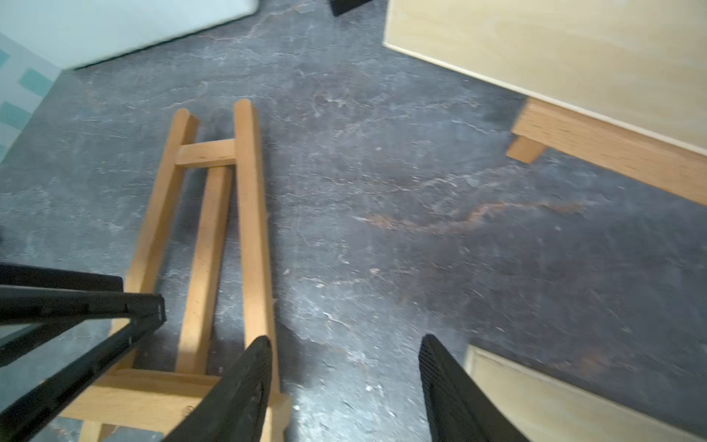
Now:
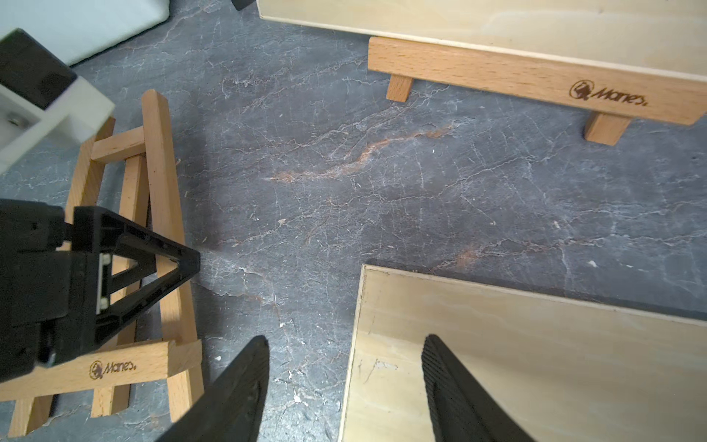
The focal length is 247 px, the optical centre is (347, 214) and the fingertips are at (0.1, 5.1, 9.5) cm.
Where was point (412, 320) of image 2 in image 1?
[528, 426]
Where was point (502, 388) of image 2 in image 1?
out of view
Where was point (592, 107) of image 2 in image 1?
out of view
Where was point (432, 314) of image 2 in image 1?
[553, 424]
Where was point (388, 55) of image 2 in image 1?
[546, 126]
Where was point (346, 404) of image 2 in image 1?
out of view
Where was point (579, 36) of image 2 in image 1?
out of view
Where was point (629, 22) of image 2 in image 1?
out of view
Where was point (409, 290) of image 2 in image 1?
[526, 390]
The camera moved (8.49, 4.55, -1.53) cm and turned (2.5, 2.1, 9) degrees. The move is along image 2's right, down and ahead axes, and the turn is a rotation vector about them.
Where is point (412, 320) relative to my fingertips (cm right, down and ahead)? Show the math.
Match in image 1: (528, 426)
Lens distortion: small
With the camera's turn undone = (528, 426) rotated by (-2.5, -2.1, -9) degrees = (552, 408)
Parallax in x = 552 − 412 = 140 px
Pixels from centre = 552 − 347 = 205 px
Depth = (focal length × move right − pixels from centre × move ahead) / parallax = (247 × 8.49 − 205 × (-1.53)) / 140 = (2097.03 − (-313.65)) / 140 = 2410.68 / 140 = 17.2 cm
Right of the camera ≈ 4.5 cm
Down from the camera ≈ 6.9 cm
Offset = (right, down, depth) − fingertips = (4.5, 6.9, 17.2) − (0.1, 5.1, 9.5) = (4.4, 1.8, 7.7) cm
Would the fingertips close on that exact spot? no
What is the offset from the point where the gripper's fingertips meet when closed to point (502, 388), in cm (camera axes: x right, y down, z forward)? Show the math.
Match in image 1: out of view, so can't triangulate
Estimated depth ≈ 15.3 cm
Right of the camera ≈ 9.6 cm
Down from the camera ≈ 10.1 cm
Offset = (right, down, depth) − fingertips = (9.6, 10.1, 15.3) − (0.1, 5.1, 9.5) = (9.5, 5.0, 5.8) cm
Would the fingertips close on that exact spot? no
